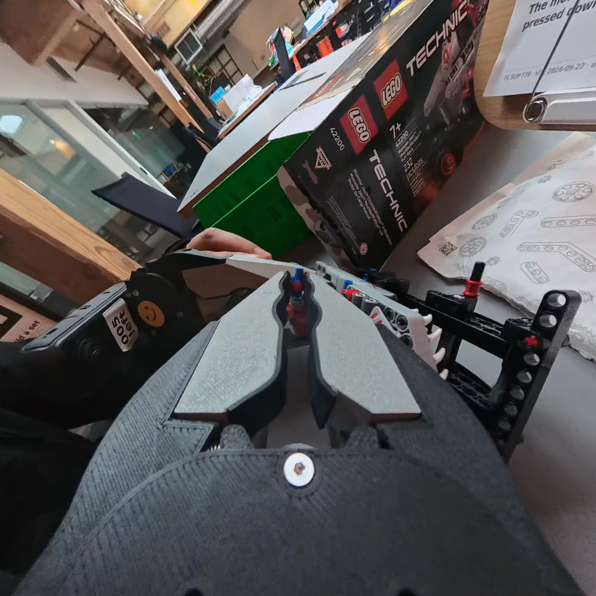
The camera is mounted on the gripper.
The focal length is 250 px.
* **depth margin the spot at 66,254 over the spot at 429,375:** 29 in.
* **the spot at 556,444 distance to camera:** 5 in.
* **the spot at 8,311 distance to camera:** 24 in.
